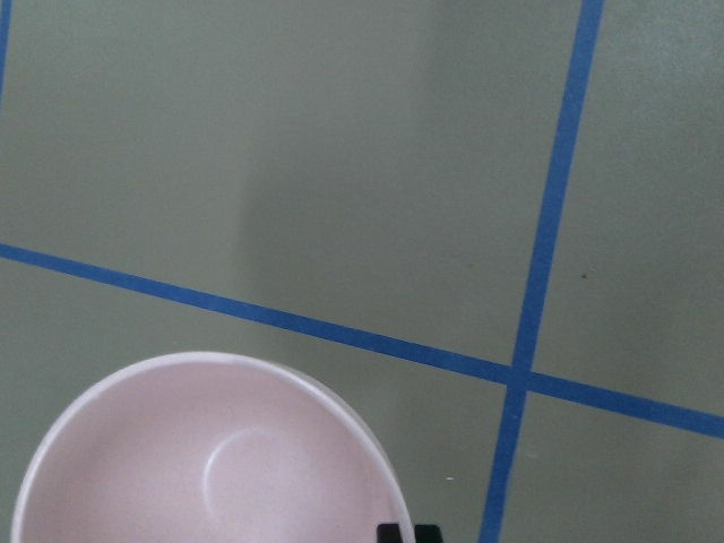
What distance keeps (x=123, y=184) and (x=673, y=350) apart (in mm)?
336

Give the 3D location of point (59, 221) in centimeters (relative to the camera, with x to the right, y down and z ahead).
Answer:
(-21.2, -3.4, 36.5)

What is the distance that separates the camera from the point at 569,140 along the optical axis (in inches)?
10.24

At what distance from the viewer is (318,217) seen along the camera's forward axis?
303 millimetres

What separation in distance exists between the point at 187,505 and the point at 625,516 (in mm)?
205

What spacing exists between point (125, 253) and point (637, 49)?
0.321 m

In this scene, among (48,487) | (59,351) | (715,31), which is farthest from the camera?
(59,351)

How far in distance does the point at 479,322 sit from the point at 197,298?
175 mm

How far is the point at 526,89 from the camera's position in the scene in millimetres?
266

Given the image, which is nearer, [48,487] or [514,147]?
[48,487]

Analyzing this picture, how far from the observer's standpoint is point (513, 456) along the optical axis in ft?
0.887

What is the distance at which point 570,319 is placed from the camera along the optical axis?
261 mm

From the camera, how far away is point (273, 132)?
12.27 inches

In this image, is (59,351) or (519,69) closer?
(519,69)

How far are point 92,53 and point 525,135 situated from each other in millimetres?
292

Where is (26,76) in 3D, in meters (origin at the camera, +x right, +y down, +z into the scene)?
(-0.242, -0.139, 0.374)

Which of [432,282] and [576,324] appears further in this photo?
[432,282]

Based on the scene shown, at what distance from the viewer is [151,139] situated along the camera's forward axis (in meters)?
0.340

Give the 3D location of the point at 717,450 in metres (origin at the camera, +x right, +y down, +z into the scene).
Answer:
(0.165, 0.084, 0.241)

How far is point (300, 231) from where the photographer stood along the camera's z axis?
0.307m

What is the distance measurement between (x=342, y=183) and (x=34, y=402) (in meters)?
0.278

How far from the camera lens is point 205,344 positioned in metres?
0.328

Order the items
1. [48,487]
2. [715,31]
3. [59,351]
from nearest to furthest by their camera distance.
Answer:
[48,487]
[715,31]
[59,351]
